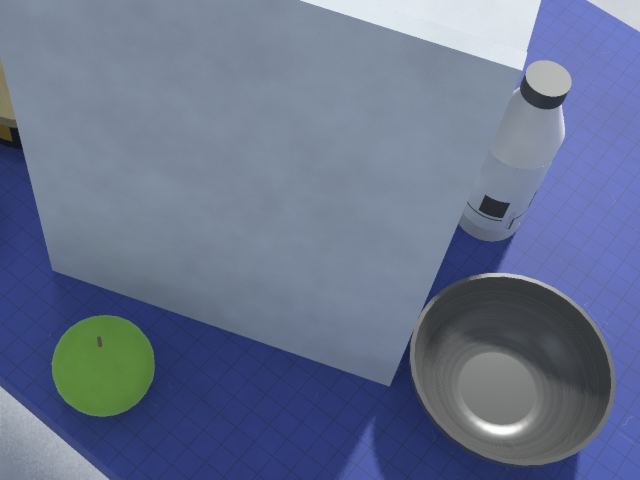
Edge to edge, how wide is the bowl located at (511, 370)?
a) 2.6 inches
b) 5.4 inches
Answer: b) 5.4 inches
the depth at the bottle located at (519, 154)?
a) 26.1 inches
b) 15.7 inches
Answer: a) 26.1 inches
